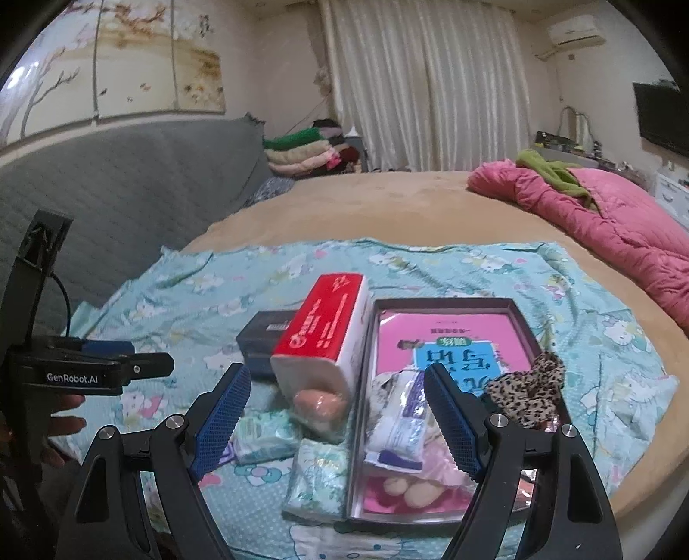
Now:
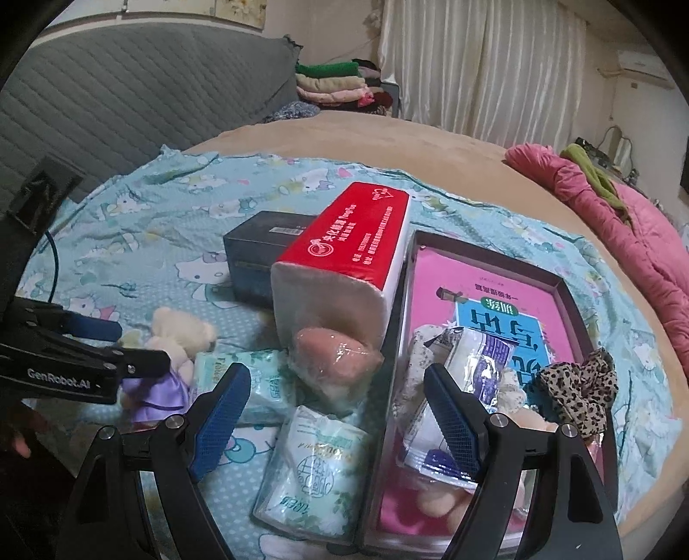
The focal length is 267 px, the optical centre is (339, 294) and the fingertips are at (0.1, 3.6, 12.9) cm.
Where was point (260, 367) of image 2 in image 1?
[276, 420]
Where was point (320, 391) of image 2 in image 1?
[313, 428]
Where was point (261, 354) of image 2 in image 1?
[275, 413]
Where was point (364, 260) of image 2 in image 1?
[324, 344]
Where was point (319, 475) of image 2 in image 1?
[318, 476]
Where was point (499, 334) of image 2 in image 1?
[452, 364]
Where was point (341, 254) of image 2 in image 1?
[310, 343]
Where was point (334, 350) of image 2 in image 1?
[316, 401]
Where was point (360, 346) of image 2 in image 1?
[333, 396]
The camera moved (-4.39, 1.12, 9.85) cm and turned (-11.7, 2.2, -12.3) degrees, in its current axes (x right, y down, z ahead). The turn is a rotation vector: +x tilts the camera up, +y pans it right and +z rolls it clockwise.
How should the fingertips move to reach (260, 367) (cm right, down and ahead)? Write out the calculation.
Same point in image 1: (276, 420)
Lens distortion: too large to triangulate
Estimated depth ≈ 17.3 cm
Right of the camera ≈ -5.4 cm
Down from the camera ≈ 5.0 cm
From the fingertips = (right, down, depth) - fingertips = (-5.4, 5.0, 17.3) - (0.1, 3.6, 12.9) = (-5.5, 1.4, 4.4) cm
Between the fingers? no
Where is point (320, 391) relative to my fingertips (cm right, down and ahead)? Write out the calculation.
Same point in image 1: (313, 428)
Lens distortion: too large to triangulate
Estimated depth ≈ 14.8 cm
Right of the camera ≈ -1.1 cm
Down from the camera ≈ 5.6 cm
From the fingertips = (right, down, depth) - fingertips = (-1.1, 5.6, 14.8) - (0.1, 3.6, 12.9) = (-1.2, 2.0, 1.9) cm
Between the fingers? no
